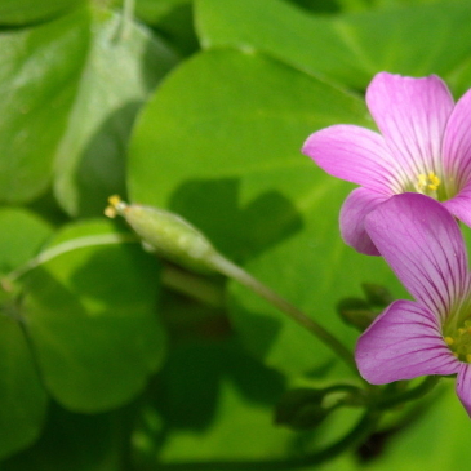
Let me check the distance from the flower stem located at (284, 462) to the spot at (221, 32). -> Estimated: 1.2 in.
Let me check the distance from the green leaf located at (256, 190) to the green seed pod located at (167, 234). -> Estimated: 0.5 in.
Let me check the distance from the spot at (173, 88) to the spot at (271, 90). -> Estimated: 0.3 in.
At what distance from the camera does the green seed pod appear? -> Estimated at 2.8 in.
